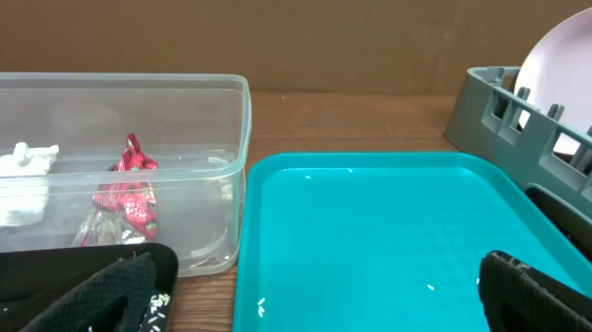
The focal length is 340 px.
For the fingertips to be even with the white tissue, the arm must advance 105 millimeters.
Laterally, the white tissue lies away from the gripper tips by 192 millimeters left.
